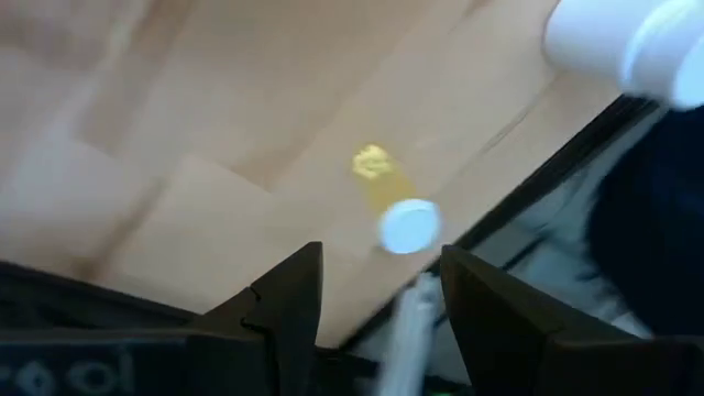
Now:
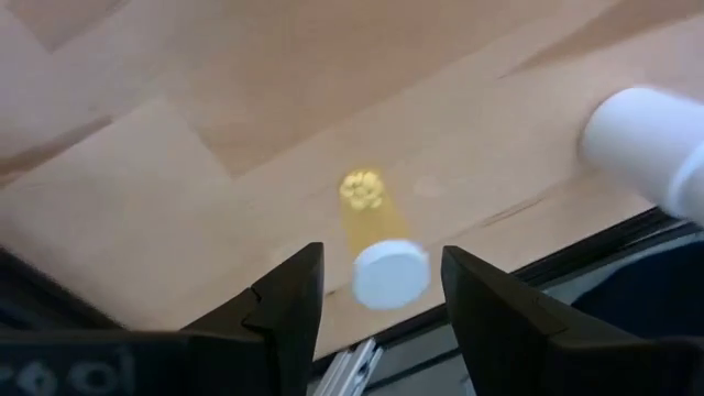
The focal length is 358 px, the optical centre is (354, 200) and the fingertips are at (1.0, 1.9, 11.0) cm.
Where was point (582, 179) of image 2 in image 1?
[557, 81]
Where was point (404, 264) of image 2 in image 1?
[417, 216]
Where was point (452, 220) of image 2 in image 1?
[453, 158]
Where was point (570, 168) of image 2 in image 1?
[544, 76]
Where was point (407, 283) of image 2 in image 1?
[423, 229]
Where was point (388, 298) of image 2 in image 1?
[413, 244]
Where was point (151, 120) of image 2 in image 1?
[193, 173]
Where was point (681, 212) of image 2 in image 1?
[637, 88]
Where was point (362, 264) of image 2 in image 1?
[384, 225]
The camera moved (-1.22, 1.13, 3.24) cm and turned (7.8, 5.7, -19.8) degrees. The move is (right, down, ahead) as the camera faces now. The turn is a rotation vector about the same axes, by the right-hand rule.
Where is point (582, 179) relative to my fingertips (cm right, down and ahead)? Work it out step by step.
In image 1: (557, 81)
Lens distortion: small
Corrected for the turn = (557, 81) rotated by (-7.8, -5.7, 19.8) degrees = (527, 200)
Shift in x = 527 - 582 = -55 px
Pixels from centre = 527 - 354 = 173 px
Depth = (focal length * move right - pixels from centre * move ahead) / shift = (358 * (-1.22) - 173 * 3.24) / (-55) = (-436.76 - 560.52) / (-55) = -997.28 / (-55) = 18.1 cm
Right of the camera ≈ 11.7 cm
Down from the camera ≈ -1.1 cm
Offset = (right, down, depth) - fingertips = (11.7, -1.1, 18.1) - (1.0, 1.9, 11.0) = (10.7, -3.0, 7.1) cm
If I closed now, would that point be between the fingertips? no
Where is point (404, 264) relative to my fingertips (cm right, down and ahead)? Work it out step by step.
In image 1: (417, 216)
Lens distortion: small
Corrected for the turn = (417, 216) rotated by (-7.8, -5.7, 19.8) degrees = (365, 279)
Shift in x = 365 - 404 = -39 px
Pixels from centre = 365 - 354 = 11 px
Depth = (focal length * move right - pixels from centre * move ahead) / shift = (358 * (-1.22) - 11 * 3.24) / (-39) = (-436.76 - 35.64) / (-39) = -472.4 / (-39) = 12.1 cm
Right of the camera = (x - centre x) * depth / focal length = (404 - 354) * 12.1 / 358 = 1.7 cm
Down from the camera = (y - centre y) * depth / focal length = (264 - 200) * 12.1 / 358 = 2.2 cm
Offset = (right, down, depth) - fingertips = (1.7, 2.2, 12.1) - (1.0, 1.9, 11.0) = (0.7, 0.3, 1.1) cm
If I closed now, would that point be between the fingertips? maybe
